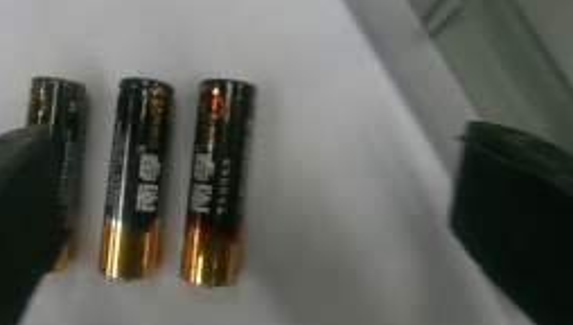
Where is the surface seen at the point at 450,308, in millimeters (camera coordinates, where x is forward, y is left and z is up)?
(126, -39, -35)

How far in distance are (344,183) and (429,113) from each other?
0.090 feet

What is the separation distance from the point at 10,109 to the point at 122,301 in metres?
0.06

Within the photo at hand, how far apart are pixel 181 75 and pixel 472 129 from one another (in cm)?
7.2

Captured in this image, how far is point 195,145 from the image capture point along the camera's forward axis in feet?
0.38

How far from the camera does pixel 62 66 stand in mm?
127

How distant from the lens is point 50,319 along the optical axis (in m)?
0.12

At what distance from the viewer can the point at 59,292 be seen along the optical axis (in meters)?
0.12

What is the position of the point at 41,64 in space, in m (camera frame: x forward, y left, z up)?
(0.127, 0.067, 0.027)

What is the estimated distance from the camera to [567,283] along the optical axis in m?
0.07

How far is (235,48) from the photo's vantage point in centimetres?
12.8

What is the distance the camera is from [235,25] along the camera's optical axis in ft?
0.42

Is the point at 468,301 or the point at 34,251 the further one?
the point at 468,301

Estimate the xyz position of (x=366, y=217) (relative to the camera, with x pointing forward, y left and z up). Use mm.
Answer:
(126, -19, -14)

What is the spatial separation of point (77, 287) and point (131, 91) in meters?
0.06

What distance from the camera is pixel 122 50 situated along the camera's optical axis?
12.8 centimetres

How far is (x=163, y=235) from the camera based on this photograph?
126 mm

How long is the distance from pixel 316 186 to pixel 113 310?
0.204 ft

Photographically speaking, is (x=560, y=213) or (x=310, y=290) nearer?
(x=560, y=213)

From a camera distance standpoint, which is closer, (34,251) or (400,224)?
(34,251)

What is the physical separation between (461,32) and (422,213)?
0.145ft
